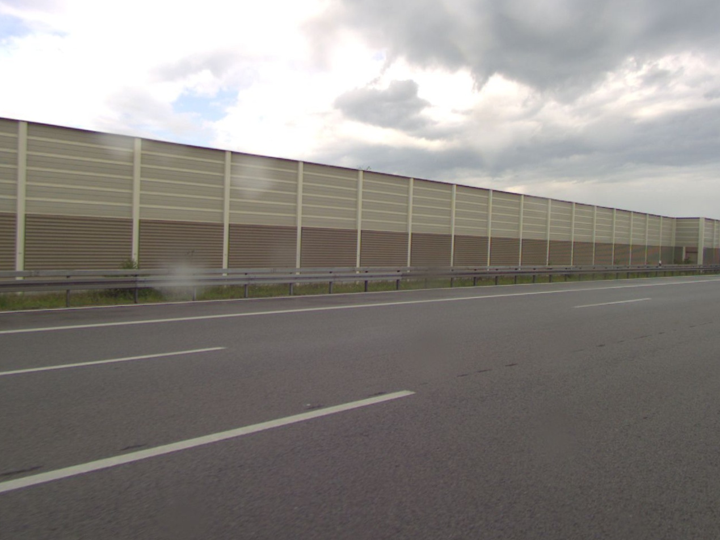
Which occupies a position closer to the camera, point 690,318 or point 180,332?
point 180,332

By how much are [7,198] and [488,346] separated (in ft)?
54.2

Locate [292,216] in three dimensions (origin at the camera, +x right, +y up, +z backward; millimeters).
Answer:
(-3200, 2427, -26277)

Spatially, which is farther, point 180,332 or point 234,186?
point 234,186

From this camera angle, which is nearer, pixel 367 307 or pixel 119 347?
pixel 119 347

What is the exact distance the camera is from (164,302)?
54.0 ft

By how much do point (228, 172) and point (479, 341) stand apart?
16.6 metres

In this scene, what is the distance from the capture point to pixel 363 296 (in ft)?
64.4

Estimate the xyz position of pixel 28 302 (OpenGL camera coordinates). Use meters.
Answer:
(-9.59, -0.91, -15.57)

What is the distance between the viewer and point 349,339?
9.93 metres

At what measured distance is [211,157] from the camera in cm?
2308

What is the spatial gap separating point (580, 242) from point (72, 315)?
41765mm

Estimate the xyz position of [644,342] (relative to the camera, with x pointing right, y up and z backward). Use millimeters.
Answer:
(4826, -1190, -10087)

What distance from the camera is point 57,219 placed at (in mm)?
18758

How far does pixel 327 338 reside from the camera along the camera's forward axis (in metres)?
9.99

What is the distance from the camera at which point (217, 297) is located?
19.2m

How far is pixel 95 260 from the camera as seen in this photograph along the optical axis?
1976 centimetres

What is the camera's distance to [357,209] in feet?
95.7

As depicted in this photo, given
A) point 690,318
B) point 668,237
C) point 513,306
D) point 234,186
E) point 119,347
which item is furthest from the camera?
point 668,237

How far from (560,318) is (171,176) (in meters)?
15.4

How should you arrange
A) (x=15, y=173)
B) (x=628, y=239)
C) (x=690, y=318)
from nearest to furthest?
1. (x=690, y=318)
2. (x=15, y=173)
3. (x=628, y=239)

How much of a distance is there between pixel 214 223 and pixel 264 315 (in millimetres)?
10894

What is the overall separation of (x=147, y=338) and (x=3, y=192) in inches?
473
